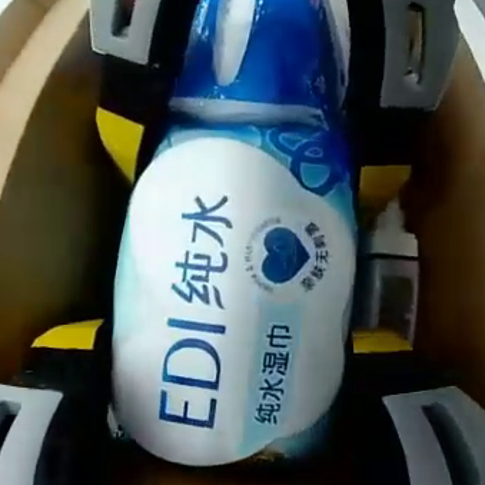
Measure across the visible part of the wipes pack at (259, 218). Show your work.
Actual size ≈ 7.4 cm
Endpoints: (130, 204), (354, 229)
Size in pixels = √((354 − 130)² + (229 − 204)²) = 225 px
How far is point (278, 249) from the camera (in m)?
0.087
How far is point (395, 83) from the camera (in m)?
0.071
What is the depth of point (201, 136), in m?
0.104
